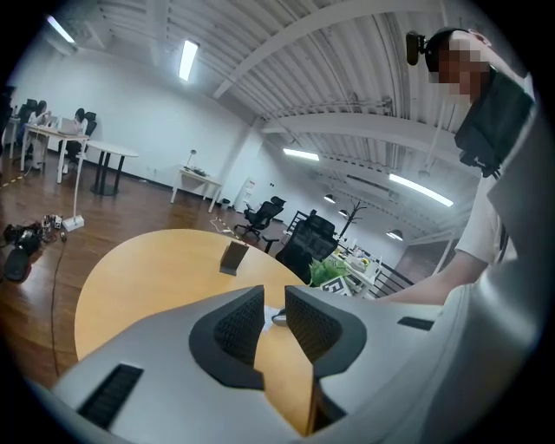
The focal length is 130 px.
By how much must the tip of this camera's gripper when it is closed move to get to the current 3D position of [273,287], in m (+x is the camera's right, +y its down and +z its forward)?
(-0.011, 0.308, 0.521)

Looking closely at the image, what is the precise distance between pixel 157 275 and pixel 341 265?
2.287 ft

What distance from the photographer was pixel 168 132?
2.285m

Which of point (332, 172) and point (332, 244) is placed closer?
point (332, 244)

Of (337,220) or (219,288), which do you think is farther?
(337,220)

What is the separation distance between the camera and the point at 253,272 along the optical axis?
66.9 centimetres

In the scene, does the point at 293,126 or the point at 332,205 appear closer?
the point at 293,126

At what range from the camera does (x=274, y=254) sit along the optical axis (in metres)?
2.743

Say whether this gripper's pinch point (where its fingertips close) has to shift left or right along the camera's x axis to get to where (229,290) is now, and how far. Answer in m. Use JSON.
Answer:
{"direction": "left", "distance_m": 0.191}

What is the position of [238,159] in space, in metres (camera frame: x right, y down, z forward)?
(-1.056, -1.701, 3.584)

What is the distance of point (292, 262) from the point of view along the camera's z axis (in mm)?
1410

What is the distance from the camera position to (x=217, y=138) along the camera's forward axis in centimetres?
309.4

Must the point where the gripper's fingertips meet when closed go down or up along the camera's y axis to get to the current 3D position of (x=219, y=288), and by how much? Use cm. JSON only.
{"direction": "down", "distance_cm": 22.9}

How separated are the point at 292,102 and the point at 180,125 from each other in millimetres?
2663

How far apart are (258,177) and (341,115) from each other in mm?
3308

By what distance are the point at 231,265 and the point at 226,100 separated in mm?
4081

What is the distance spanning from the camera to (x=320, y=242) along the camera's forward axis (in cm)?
135.6

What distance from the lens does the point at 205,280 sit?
0.461 metres

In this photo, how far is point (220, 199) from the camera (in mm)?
3830

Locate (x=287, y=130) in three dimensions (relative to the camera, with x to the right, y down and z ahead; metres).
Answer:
(0.326, -2.131, 2.833)

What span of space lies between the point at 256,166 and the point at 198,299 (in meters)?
4.514

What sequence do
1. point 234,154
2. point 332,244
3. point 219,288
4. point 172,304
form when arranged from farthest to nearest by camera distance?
point 234,154 → point 332,244 → point 219,288 → point 172,304

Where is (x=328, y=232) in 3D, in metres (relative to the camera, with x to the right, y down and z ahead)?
(0.580, 0.161, 1.338)

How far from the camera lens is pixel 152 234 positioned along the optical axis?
1.619 feet

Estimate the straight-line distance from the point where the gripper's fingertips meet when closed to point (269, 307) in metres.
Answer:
0.504

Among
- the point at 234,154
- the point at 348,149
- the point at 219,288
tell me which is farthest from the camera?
the point at 234,154

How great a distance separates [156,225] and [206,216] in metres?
1.236
